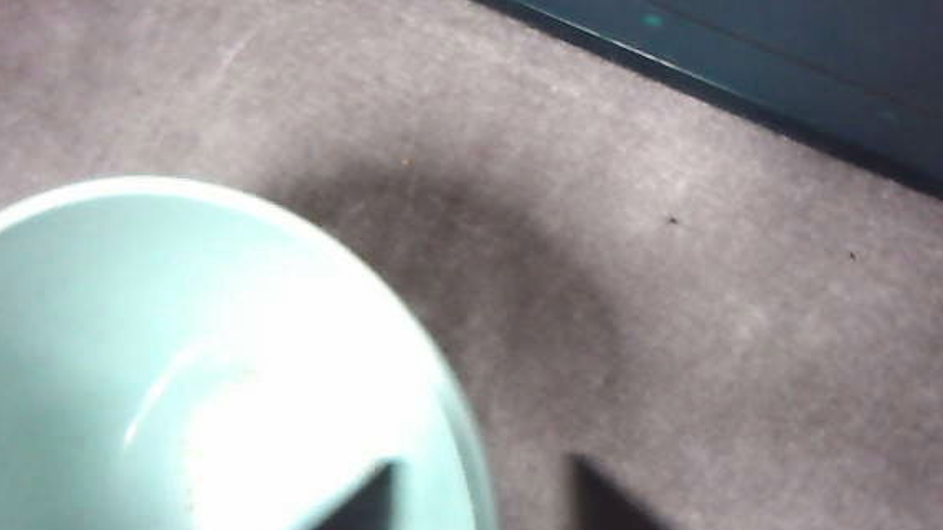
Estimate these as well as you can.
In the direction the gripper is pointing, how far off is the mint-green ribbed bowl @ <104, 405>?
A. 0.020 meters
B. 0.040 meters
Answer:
B. 0.040 meters
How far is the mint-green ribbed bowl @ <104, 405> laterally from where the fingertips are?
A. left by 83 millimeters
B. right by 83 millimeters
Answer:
A. left by 83 millimeters
